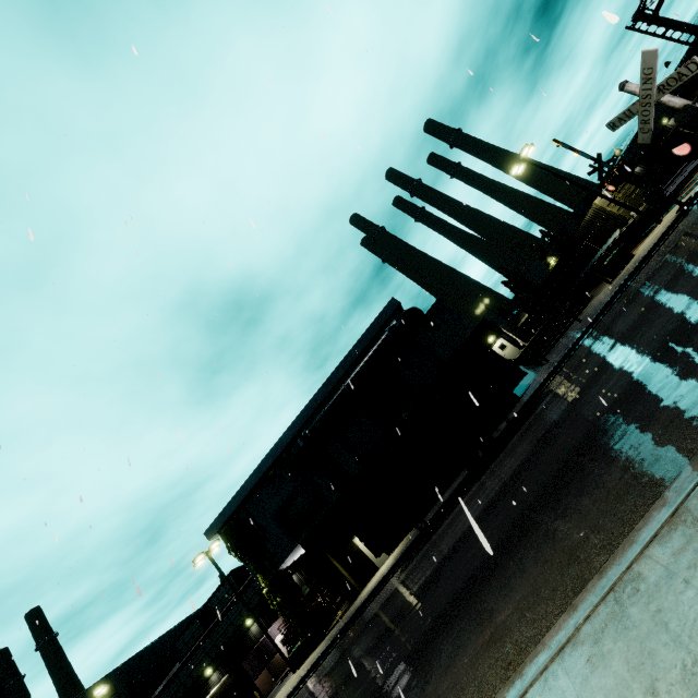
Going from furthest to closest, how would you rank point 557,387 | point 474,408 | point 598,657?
point 474,408
point 557,387
point 598,657

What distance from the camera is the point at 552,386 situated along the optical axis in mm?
16141

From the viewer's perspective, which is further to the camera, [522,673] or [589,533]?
[589,533]

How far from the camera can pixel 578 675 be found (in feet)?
9.55

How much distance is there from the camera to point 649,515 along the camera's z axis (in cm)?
351

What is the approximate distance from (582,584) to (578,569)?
306mm

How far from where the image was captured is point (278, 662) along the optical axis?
33.6 meters

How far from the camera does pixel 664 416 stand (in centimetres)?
532

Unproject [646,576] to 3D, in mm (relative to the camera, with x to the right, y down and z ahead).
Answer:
(2580, 1974, 3029)

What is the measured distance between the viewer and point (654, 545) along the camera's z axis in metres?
3.19

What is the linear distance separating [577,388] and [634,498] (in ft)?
26.3

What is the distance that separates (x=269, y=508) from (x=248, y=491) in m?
2.12

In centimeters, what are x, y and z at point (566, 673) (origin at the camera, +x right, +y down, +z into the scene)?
(189, 283, 304)

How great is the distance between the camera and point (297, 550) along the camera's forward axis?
25391mm

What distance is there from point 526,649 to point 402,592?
33.0 ft

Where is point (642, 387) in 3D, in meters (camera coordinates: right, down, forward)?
(5.74, 0.76, 6.82)

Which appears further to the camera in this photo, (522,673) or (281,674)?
(281,674)

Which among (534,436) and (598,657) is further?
(534,436)

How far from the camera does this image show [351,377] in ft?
79.0

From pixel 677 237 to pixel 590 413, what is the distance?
12.5m

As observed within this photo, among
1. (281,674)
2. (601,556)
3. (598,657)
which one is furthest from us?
(281,674)

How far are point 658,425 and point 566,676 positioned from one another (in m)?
3.97

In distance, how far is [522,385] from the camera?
2388cm
